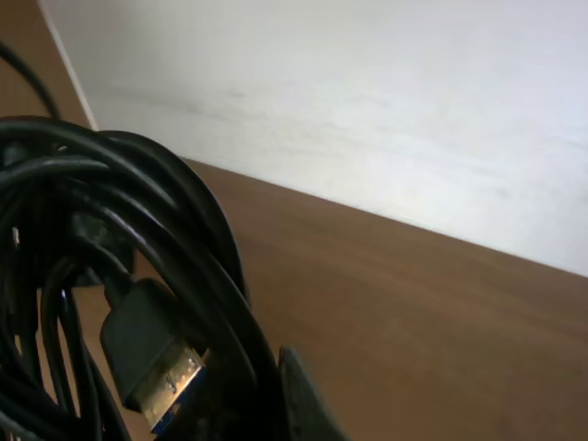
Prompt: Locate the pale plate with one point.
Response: pale plate not found

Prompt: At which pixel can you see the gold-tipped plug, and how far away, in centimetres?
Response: <161, 375>, 9.4 centimeters

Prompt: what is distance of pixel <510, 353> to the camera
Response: 48.5 centimeters

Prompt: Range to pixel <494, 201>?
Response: 57.6 centimeters

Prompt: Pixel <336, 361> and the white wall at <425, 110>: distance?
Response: 35.0 centimeters

